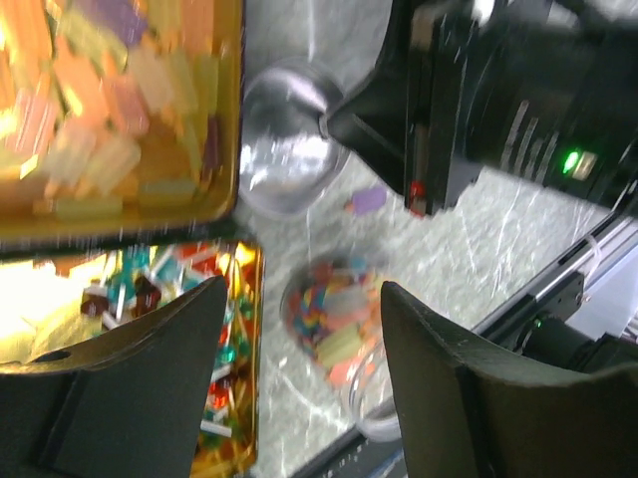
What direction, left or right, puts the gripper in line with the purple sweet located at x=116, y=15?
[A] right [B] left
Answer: B
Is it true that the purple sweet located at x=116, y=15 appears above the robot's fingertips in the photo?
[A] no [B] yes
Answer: B
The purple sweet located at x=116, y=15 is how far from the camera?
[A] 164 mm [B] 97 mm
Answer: A
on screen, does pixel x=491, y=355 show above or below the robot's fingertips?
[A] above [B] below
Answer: B
